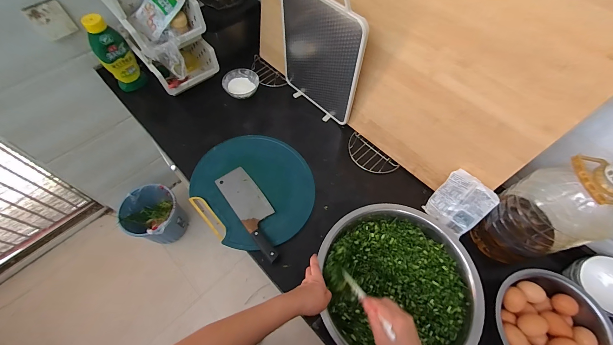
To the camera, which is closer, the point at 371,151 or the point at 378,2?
the point at 378,2

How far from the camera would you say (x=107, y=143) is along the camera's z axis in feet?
3.805

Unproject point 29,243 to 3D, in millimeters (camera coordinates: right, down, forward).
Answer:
(-1365, 352, 1345)

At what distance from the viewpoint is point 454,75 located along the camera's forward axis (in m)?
0.602

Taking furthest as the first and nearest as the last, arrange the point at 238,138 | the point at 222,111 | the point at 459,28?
the point at 222,111 > the point at 238,138 > the point at 459,28

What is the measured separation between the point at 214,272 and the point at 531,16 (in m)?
1.552

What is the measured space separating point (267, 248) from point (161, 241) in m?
1.046

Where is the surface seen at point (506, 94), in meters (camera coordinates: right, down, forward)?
(0.400, -0.156, 0.547)

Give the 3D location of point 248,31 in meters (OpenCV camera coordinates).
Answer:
(-0.218, -0.528, 1.019)

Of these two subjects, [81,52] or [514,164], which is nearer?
[514,164]

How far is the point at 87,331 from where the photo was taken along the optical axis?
4.239ft

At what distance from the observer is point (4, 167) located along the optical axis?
112.5cm

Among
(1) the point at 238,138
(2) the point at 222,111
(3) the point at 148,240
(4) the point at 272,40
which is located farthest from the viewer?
(3) the point at 148,240

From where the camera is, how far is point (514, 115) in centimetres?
55.3

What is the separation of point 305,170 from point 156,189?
97.8 cm

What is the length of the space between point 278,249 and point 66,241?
1.365 meters

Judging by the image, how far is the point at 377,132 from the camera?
2.731 feet

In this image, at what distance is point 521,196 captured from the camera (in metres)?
0.576

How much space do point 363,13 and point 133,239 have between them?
4.937 ft

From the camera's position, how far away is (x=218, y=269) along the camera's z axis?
1469 mm

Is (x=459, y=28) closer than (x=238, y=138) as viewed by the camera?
Yes

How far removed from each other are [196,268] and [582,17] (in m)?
1.630

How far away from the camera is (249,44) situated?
105.1 centimetres
